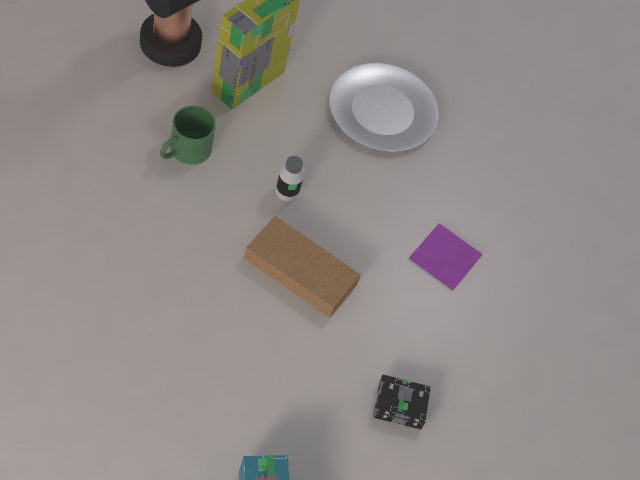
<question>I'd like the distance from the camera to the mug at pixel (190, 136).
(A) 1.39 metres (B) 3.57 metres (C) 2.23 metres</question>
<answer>(C) 2.23 metres</answer>
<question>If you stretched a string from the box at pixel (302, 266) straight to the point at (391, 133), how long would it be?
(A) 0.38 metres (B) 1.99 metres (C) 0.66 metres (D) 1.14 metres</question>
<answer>(A) 0.38 metres</answer>
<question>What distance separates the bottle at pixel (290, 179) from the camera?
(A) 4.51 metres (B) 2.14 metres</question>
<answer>(B) 2.14 metres</answer>
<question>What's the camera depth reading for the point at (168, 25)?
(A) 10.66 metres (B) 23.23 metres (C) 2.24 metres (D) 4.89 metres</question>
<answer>(C) 2.24 metres</answer>
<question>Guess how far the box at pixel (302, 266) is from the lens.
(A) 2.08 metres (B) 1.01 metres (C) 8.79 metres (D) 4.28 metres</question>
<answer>(A) 2.08 metres</answer>
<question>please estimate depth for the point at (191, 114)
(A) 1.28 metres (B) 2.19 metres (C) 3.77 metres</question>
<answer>(B) 2.19 metres</answer>
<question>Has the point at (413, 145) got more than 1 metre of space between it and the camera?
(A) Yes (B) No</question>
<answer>(A) Yes</answer>
